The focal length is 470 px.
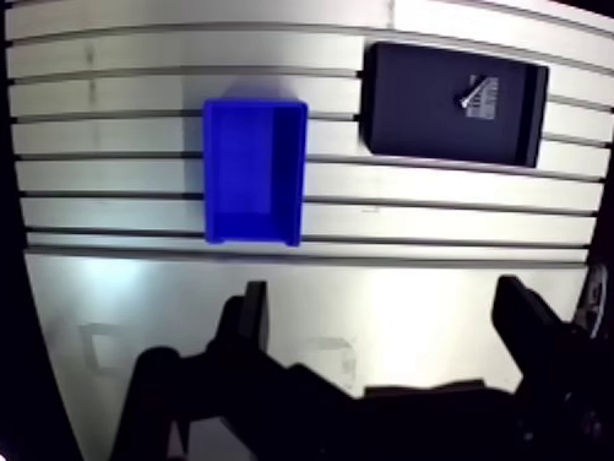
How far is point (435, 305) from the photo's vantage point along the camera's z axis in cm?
61.1

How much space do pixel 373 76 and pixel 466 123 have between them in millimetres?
128

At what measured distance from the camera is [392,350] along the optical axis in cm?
63.3

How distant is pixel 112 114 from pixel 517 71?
486mm

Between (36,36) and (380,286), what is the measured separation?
53.7 centimetres

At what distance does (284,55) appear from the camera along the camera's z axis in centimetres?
49.4

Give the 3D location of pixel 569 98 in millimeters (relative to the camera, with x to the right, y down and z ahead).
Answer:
(338, -170, 522)

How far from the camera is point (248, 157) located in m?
0.53

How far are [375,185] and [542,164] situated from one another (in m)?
0.22

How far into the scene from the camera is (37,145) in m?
0.52

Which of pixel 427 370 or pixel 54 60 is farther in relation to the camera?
pixel 427 370

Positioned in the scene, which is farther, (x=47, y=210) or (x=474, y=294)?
(x=474, y=294)

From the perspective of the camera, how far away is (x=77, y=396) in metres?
0.65

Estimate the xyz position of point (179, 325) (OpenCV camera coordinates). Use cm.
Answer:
(-17.1, 12.7, 60.7)

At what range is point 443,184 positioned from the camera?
556 mm

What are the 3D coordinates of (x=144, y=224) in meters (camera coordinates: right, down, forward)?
(-0.203, -0.007, 0.562)

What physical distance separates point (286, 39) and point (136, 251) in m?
0.32

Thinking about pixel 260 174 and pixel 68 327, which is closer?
pixel 260 174

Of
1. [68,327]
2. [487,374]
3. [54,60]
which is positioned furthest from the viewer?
[487,374]

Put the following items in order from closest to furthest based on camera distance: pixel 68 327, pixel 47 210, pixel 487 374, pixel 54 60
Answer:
1. pixel 54 60
2. pixel 47 210
3. pixel 68 327
4. pixel 487 374

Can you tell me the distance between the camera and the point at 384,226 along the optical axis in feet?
1.88

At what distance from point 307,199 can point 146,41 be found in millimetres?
268

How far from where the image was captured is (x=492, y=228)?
1.903ft
